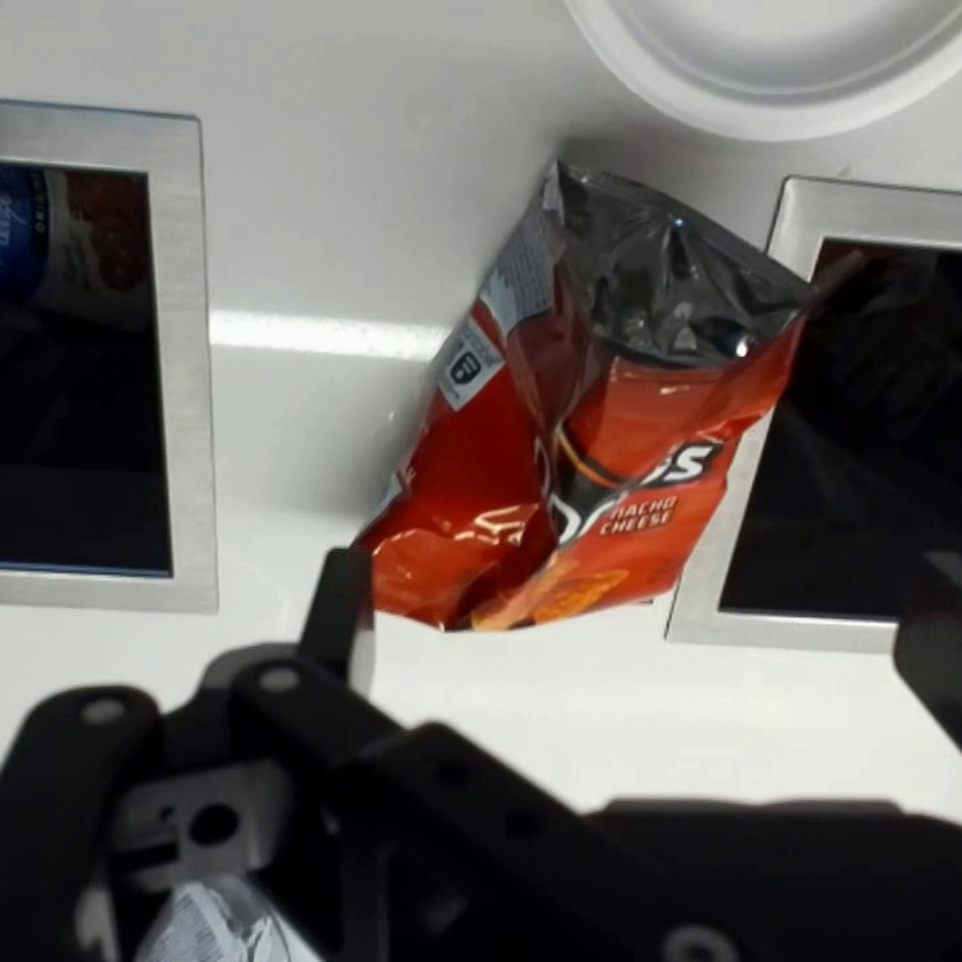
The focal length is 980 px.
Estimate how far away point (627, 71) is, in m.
0.285
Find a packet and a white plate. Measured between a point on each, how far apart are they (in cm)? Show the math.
Packet: pixel (617, 352), depth ~ 23.9 cm
White plate: pixel (754, 68), depth ~ 29.2 cm
Offset across the image ~ 10.4 cm
Depth offset = 29.2 - 23.9 = 5.3 cm
Straight-line distance = sqrt(offset across the image**2 + depth offset**2) = sqrt(10.4**2 + 5.3**2) = 11.7 cm
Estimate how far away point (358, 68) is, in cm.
29.3
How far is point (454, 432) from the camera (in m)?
0.317
